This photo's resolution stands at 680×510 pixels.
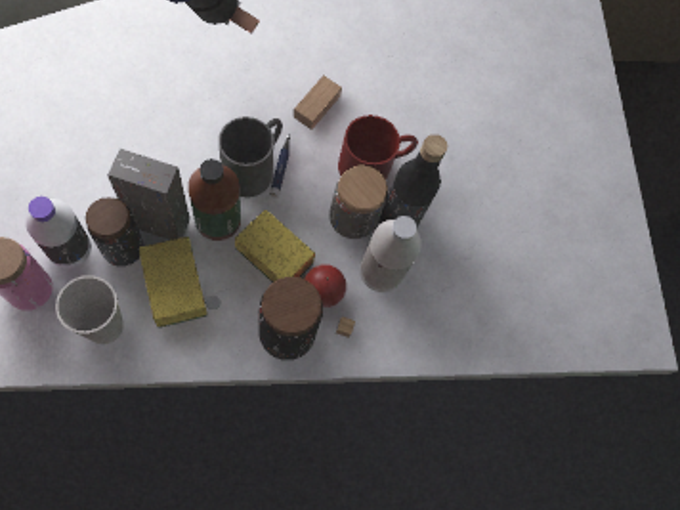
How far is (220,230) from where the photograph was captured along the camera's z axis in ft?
3.267

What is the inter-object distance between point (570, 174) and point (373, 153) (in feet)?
1.043

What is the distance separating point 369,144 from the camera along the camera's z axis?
43.67 inches

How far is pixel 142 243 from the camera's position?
0.996 m

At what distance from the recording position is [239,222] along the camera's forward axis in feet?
3.387

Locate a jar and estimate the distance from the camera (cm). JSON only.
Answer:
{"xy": [113, 232], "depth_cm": 89.7}

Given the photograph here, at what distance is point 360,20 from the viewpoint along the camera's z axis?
3.931 ft

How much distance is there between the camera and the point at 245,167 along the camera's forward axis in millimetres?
970

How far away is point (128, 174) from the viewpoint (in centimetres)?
87.0

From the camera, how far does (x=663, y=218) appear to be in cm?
217.4

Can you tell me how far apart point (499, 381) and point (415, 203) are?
1.124 metres

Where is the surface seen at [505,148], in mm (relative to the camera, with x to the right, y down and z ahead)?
(265, -171, 1142)

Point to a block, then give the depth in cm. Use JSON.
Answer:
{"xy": [318, 102], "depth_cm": 110.3}

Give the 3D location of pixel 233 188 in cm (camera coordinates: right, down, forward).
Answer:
(-14.1, -8.9, 93.1)

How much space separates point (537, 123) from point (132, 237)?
672 millimetres

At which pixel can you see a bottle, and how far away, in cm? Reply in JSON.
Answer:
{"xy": [390, 255], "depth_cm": 91.3}
